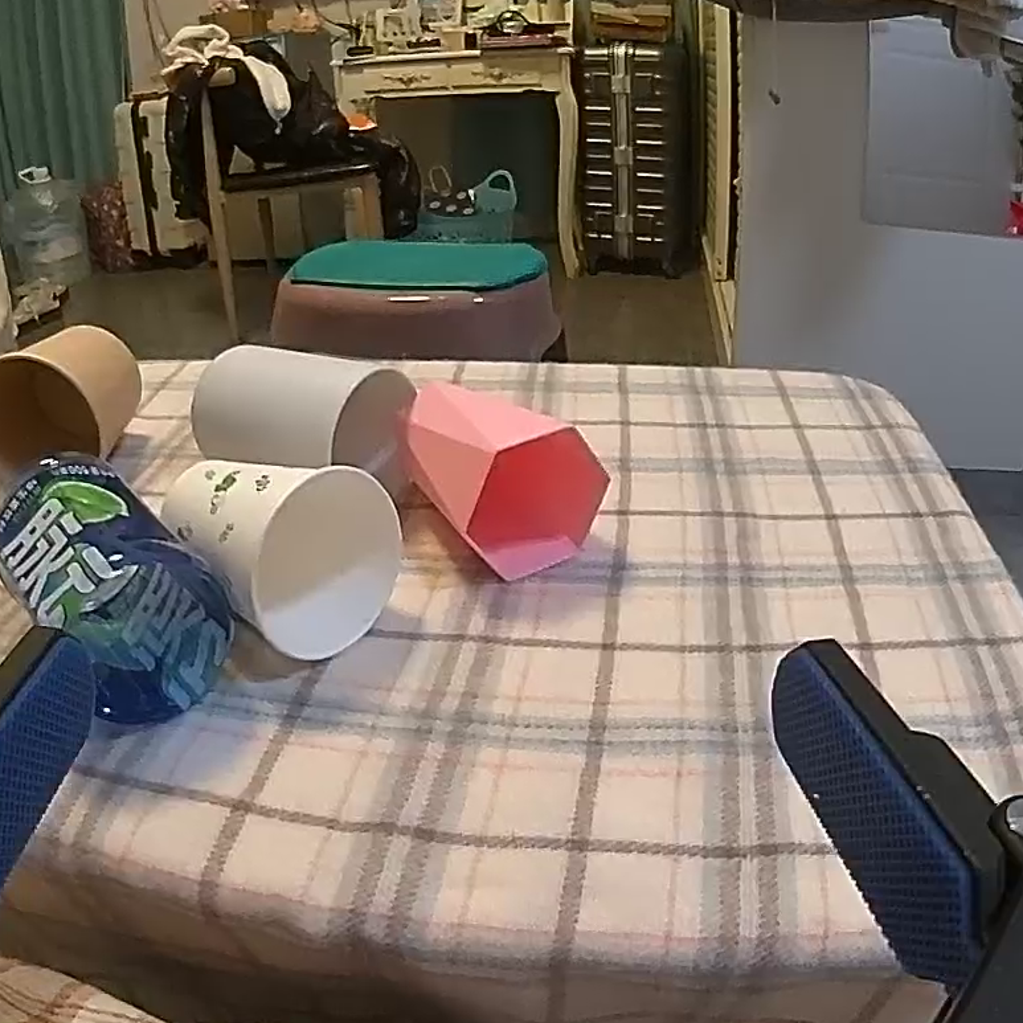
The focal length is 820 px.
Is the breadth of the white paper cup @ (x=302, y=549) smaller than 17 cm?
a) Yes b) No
a
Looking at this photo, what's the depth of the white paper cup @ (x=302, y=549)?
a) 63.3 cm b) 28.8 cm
b
